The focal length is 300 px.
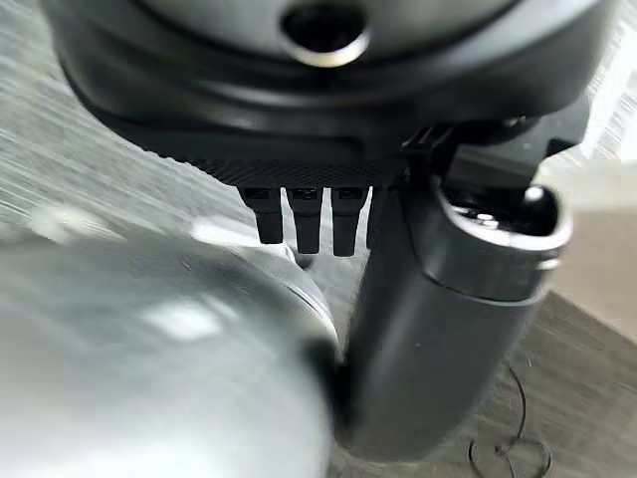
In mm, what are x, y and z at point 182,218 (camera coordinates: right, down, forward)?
(-288, -62, 576)

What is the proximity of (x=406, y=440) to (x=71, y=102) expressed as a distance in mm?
690

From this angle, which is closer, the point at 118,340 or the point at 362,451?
the point at 118,340

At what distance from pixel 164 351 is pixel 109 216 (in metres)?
0.605

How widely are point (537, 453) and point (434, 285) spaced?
1.238 m

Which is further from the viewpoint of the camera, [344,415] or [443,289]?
[344,415]

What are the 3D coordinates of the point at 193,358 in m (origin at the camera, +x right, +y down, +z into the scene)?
(-0.037, 0.029, 0.080)

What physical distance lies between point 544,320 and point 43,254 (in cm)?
98.6

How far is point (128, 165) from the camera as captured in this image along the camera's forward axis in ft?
1.768

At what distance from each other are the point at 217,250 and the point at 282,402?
0.083 m

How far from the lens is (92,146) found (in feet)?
1.712

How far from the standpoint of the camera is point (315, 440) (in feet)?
0.293

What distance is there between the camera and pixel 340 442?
0.107 metres

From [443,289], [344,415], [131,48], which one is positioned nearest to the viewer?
[131,48]

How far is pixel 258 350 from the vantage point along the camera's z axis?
9.5cm

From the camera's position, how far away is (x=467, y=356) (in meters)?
0.073

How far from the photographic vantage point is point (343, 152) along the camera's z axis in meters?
0.060

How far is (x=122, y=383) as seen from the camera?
0.212ft

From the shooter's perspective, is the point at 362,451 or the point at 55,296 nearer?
the point at 55,296

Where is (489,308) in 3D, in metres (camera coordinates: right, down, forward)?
(0.033, 0.012, 0.065)

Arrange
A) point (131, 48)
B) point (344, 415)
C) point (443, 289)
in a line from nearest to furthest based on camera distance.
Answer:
1. point (131, 48)
2. point (443, 289)
3. point (344, 415)

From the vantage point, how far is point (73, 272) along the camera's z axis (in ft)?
0.277

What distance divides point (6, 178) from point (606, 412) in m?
1.655
